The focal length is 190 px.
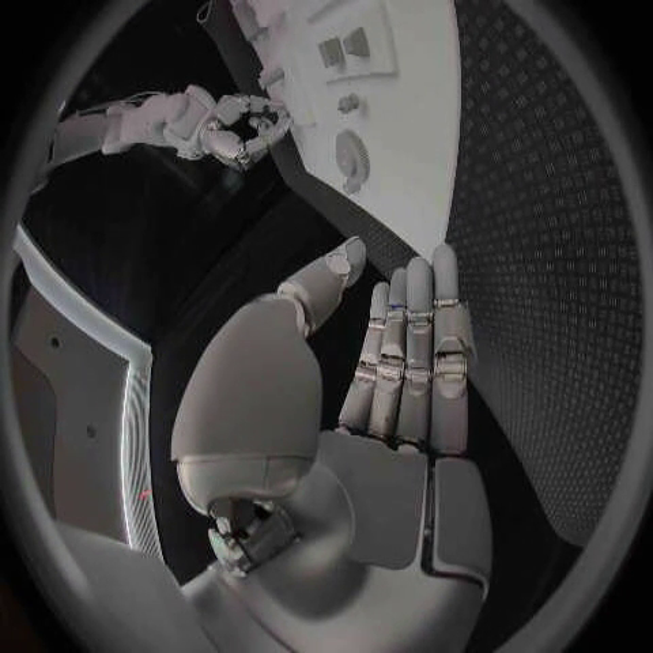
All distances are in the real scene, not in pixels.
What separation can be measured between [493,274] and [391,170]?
0.392 feet

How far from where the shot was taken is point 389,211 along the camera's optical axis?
0.648 ft

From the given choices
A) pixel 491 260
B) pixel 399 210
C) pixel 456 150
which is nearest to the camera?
pixel 456 150

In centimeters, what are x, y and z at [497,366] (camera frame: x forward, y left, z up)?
(15.4, -18.3, -3.4)

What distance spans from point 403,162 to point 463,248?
0.261ft

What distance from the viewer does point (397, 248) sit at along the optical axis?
23.4 cm

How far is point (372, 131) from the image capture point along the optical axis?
137 millimetres

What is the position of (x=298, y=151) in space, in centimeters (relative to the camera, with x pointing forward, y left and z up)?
(33.0, 6.6, 30.0)

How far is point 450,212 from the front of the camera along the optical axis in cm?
12.4

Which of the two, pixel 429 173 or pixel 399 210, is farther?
pixel 399 210

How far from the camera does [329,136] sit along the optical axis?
0.660 feet

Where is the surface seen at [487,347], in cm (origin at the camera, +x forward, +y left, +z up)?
(15.9, -17.1, -1.8)

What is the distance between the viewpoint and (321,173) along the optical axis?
1.010ft

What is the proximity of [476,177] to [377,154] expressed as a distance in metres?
0.102

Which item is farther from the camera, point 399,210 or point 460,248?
point 399,210

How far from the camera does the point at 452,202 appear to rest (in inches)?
4.61

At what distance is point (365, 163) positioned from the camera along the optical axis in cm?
17.1

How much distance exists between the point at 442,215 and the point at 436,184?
23mm

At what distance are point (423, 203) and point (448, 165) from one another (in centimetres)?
4.5

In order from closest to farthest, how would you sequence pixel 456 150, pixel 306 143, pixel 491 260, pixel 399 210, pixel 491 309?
pixel 456 150 → pixel 491 260 → pixel 491 309 → pixel 399 210 → pixel 306 143

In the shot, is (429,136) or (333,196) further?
(333,196)

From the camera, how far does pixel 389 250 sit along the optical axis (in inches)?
10.23

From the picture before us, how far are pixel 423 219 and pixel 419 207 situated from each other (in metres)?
0.011
